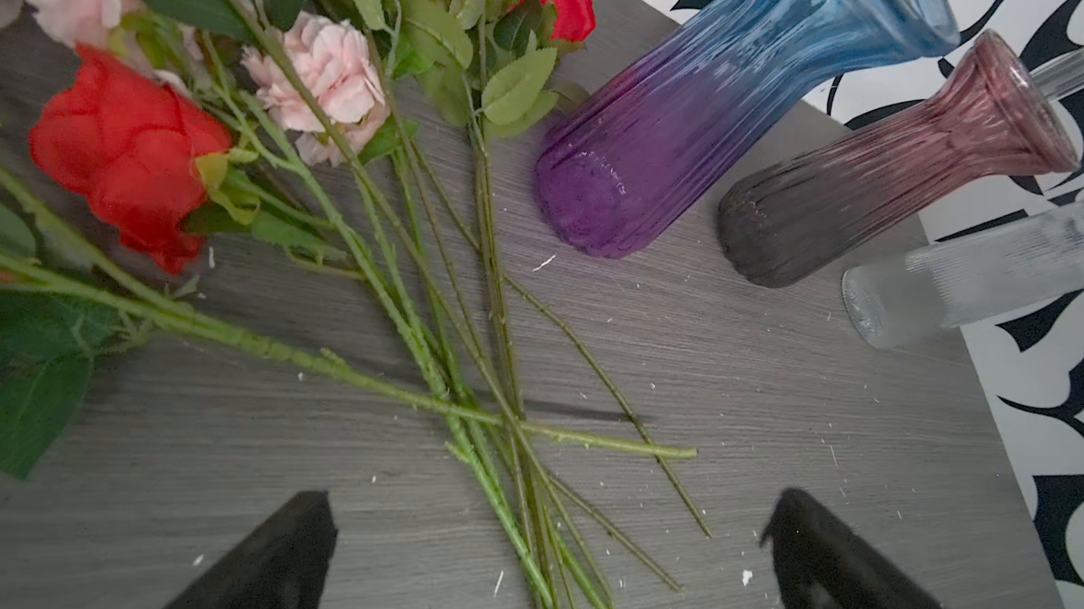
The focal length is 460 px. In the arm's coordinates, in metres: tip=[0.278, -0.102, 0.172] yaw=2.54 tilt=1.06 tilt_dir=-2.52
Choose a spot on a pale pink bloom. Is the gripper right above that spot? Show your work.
Pale pink bloom: pixel (328, 46)
Where the gripper would land: (370, 522)
Error right in the image: about -0.065 m
Error up in the image: about 0.192 m
Image right, in the arm's axes = (cos(yaw), sin(yaw)) = (cos(2.54), sin(2.54)) = (-0.824, 0.566)
Image up, in the arm's axes = (-sin(yaw), cos(yaw)) = (-0.566, -0.824)
Move = error right * image right + error up * image up = -0.065 * (-0.824, 0.566) + 0.192 * (-0.566, -0.824) = (-0.055, -0.195) m
New position = tip + move = (0.278, -0.102) + (-0.055, -0.195) = (0.223, -0.297) m
Length of the move = sqrt((-0.055)^2 + (-0.195)^2) = 0.203 m
Lined up (within 0.02 m)? 0.203 >= 0.02, so no
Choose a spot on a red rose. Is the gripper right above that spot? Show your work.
Red rose: pixel (120, 133)
Where the gripper would land: (370, 522)
Error right in the image: about -0.122 m
Error up in the image: about 0.119 m
Image right, in the arm's axes = (cos(yaw), sin(yaw)) = (cos(2.54), sin(2.54)) = (-0.824, 0.566)
Image up, in the arm's axes = (-sin(yaw), cos(yaw)) = (-0.566, -0.824)
Move = error right * image right + error up * image up = -0.122 * (-0.824, 0.566) + 0.119 * (-0.566, -0.824) = (0.033, -0.167) m
New position = tip + move = (0.278, -0.102) + (0.033, -0.167) = (0.311, -0.269) m
Length of the move = sqrt(0.033^2 + (-0.167)^2) = 0.170 m
Lined up (within 0.02 m)? 0.170 >= 0.02, so no
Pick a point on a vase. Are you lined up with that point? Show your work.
Vase: pixel (835, 3)
Where the gripper would land: (370, 522)
Error right in the image: about 0.125 m
Error up in the image: about 0.189 m
Image right, in the arm's axes = (cos(yaw), sin(yaw)) = (cos(2.54), sin(2.54)) = (-0.824, 0.566)
Image up, in the arm's axes = (-sin(yaw), cos(yaw)) = (-0.566, -0.824)
Move = error right * image right + error up * image up = 0.125 * (-0.824, 0.566) + 0.189 * (-0.566, -0.824) = (-0.210, -0.085) m
New position = tip + move = (0.278, -0.102) + (-0.210, -0.085) = (0.068, -0.187) m
Length of the move = sqrt((-0.210)^2 + (-0.085)^2) = 0.227 m
Lined up (within 0.02 m)? 0.227 >= 0.02, so no
